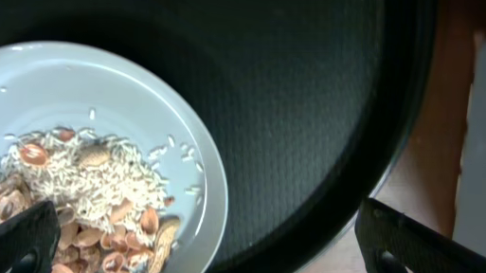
In this wrist-cam shot, is the shallow black tray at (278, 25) on the left or the right side of the fingers?
Answer: right
Please give the horizontal and the vertical move that line up the jaws with the pale grey plate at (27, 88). [mm]
Answer: 106 mm to the left; 4 mm up
tcp to the pale grey plate along the approach axis, how far
[mm]
Answer: roughly 93 mm
vertical gripper-frame offset to the shallow black tray (mm)?
Answer: 37 mm up
What is the forward (approach-axis) distance from the jaw tips to the shallow black tray (mm)?
Answer: roughly 106 mm
